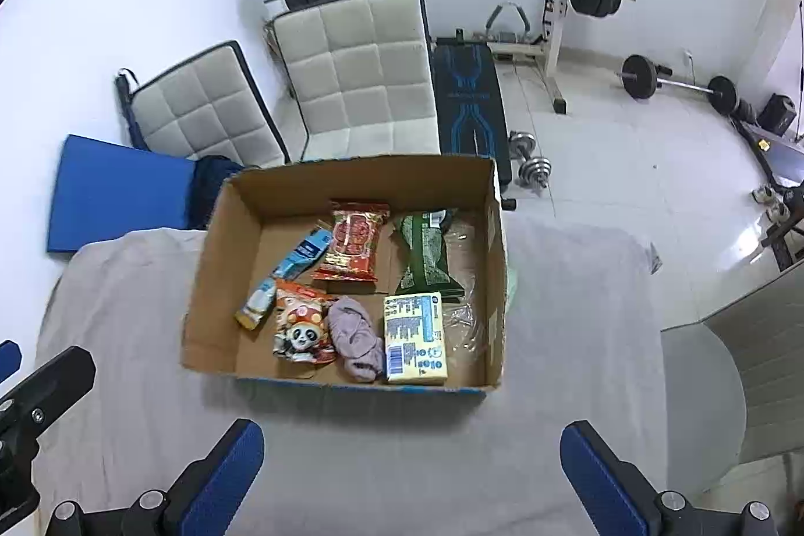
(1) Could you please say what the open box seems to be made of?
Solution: Brown cardboard
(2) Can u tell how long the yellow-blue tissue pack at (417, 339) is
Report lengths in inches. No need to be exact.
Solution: around 4 inches
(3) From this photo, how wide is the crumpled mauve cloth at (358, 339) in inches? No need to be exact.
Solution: around 2 inches
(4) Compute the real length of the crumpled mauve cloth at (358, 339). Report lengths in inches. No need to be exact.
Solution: around 4 inches
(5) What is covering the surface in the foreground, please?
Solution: The surface is covered with a light grey cloth.
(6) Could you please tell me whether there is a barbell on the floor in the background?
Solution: Yes, there is a barbell on the floor in the background.
